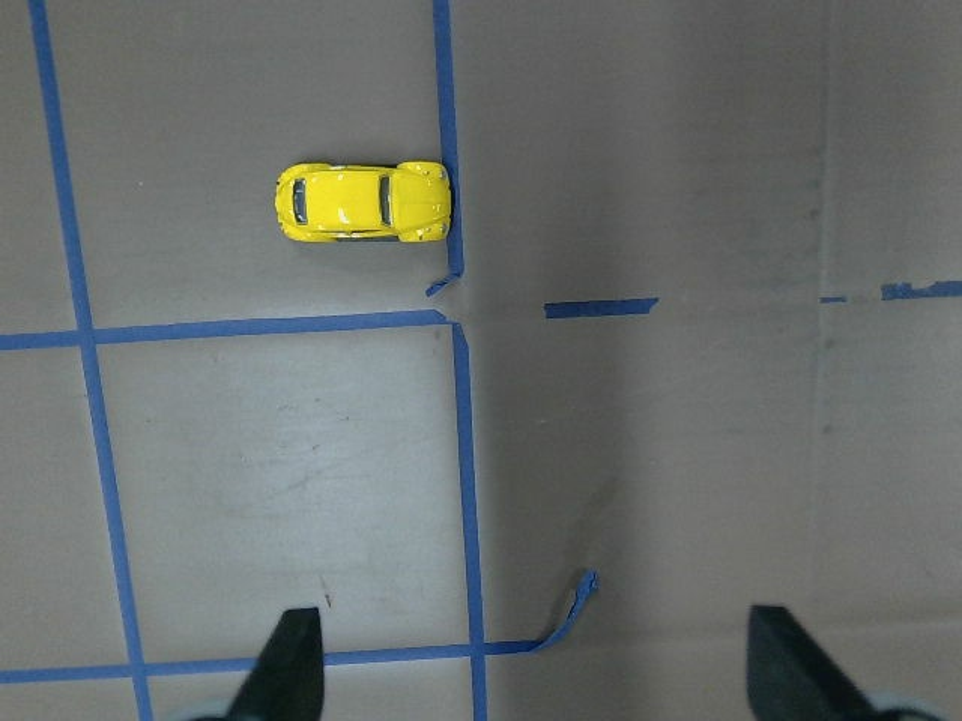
Prompt: For a two-finger grasp, how wide is the car @ (325, 203) (centimeters)? Format: JSON
Response: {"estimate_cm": 4.2}

Prompt: What's your best estimate of how long the car @ (325, 203) is (centimeters)? Format: JSON
Response: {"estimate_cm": 10.6}

Prompt: What's the distance from my viewpoint to the car @ (325, 203) (centimeters)? Format: JSON
Response: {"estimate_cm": 40.8}

